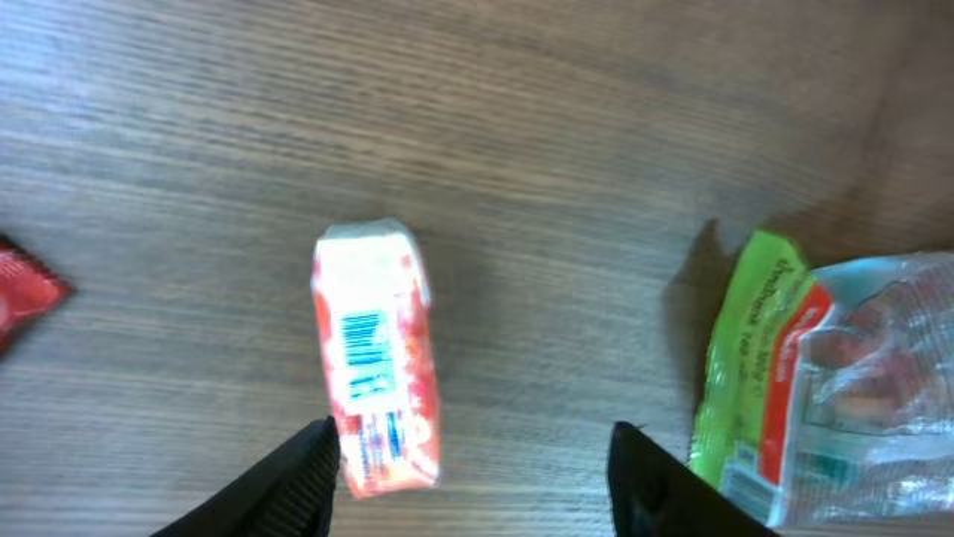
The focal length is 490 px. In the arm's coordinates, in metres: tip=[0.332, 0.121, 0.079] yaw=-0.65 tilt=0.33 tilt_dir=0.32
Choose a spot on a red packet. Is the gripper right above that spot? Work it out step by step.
Red packet: at (368, 281)
Going straight down, the gripper lands at: (428, 321)
Error right in the image ≈ -0.019 m
Error up in the image ≈ 0.025 m
Image right, in the arm's axes = (cos(yaw), sin(yaw)) = (cos(-0.65), sin(-0.65)) = (0.796, -0.605)
Image up, in the arm's axes = (-sin(yaw), cos(yaw)) = (0.605, 0.796)
Move = error right * image right + error up * image up = -0.019 * (0.796, -0.605) + 0.025 * (0.605, 0.796) = (0.000, 0.031) m
New position = tip + move = (0.332, 0.121) + (0.000, 0.031) = (0.332, 0.152) m
Distance to move = sqrt(0.000^2 + 0.031^2) = 0.031 m
Lined up (within 0.02 m)? 0.031 >= 0.02, so no
